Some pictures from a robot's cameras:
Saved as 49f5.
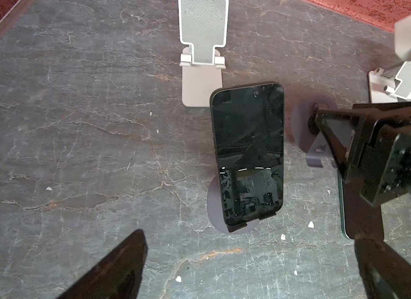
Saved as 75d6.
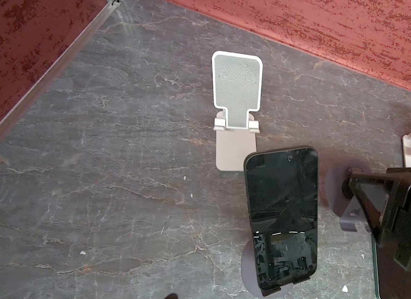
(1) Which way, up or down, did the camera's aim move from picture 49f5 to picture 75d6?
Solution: Up.
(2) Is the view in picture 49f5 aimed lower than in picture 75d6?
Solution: Yes.
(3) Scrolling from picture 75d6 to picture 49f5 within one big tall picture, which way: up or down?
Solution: Down.
